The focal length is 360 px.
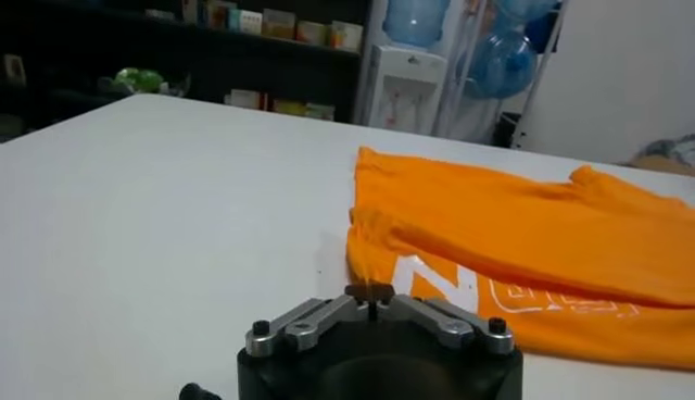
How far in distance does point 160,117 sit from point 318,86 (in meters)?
1.452

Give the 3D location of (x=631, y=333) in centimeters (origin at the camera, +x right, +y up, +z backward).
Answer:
(19.4, -8.9, -24.4)

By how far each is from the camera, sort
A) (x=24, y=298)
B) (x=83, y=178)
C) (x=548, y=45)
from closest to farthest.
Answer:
(x=24, y=298), (x=83, y=178), (x=548, y=45)

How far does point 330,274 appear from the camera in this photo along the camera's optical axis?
0.836ft

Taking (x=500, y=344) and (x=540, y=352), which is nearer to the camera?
(x=500, y=344)

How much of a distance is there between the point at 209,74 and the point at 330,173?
1.674 meters

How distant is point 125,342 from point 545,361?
0.236 meters

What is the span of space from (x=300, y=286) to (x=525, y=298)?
16.5cm

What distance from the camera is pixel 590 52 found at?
1.855 metres

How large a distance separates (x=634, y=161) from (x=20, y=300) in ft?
8.695

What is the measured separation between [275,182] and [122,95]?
1.653 m

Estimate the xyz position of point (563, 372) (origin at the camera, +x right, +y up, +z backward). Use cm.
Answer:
(12.5, -9.9, -20.8)

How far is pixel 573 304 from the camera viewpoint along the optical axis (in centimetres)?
26.6

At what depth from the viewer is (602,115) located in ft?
6.591

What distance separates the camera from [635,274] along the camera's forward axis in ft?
1.034

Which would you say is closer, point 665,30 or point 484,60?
point 484,60

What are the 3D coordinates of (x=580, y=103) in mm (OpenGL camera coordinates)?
(1283, 555, -1975)

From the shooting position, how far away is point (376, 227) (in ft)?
1.020

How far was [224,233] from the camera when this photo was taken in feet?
0.916

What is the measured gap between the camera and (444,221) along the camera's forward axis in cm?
35.0

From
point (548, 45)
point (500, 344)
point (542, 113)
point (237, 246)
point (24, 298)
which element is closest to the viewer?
point (500, 344)

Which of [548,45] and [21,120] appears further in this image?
[21,120]

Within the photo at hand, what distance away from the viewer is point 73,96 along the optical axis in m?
1.606
